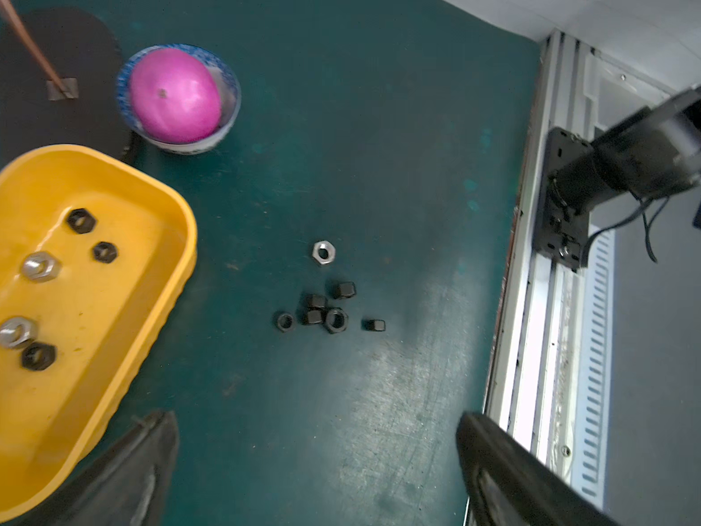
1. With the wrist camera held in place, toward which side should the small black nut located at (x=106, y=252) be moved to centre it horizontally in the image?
right
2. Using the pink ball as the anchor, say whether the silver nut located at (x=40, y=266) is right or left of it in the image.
left
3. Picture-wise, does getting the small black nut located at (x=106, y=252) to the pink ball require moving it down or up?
up
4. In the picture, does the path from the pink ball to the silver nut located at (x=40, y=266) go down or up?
down
